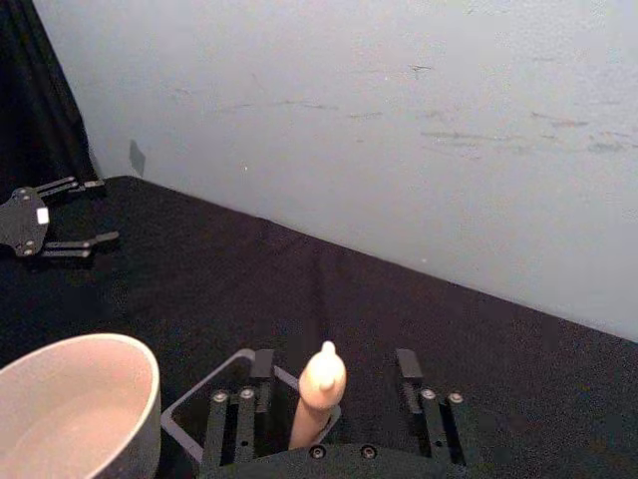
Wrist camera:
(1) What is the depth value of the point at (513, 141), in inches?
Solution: roughly 13.3 in
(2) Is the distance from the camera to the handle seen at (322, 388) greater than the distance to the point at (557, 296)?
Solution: no
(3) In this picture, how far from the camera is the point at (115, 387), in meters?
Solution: roughly 0.303 m
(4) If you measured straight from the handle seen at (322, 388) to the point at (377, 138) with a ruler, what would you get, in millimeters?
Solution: roughly 333 mm
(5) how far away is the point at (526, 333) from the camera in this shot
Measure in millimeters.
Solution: roughly 356 mm
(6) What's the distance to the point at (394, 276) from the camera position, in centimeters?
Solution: roughly 44.5 cm
